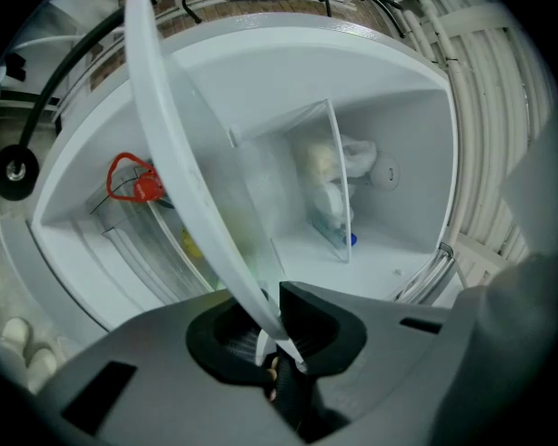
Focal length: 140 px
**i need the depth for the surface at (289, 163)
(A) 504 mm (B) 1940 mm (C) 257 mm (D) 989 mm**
A

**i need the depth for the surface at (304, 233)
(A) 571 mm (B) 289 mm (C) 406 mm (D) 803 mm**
A

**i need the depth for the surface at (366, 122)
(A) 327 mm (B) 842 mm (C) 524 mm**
A

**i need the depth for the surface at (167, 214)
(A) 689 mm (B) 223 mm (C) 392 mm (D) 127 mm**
B

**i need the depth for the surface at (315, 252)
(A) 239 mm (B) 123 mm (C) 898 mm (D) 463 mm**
D

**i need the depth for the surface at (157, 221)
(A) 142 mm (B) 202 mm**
B

